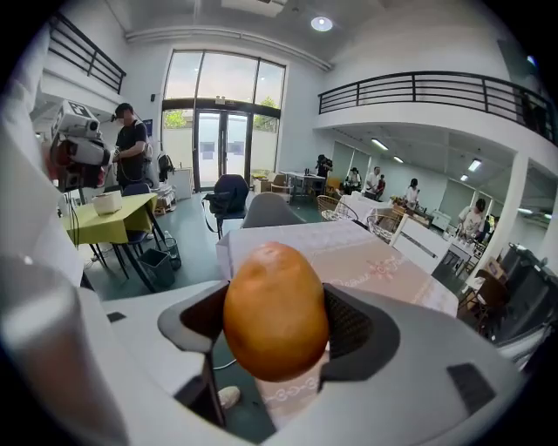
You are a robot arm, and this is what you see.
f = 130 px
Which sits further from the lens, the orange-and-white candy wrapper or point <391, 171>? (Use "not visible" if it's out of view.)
not visible

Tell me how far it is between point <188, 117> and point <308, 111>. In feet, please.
12.0

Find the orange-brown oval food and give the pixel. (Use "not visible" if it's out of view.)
<274, 309>

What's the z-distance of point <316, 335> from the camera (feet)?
0.2

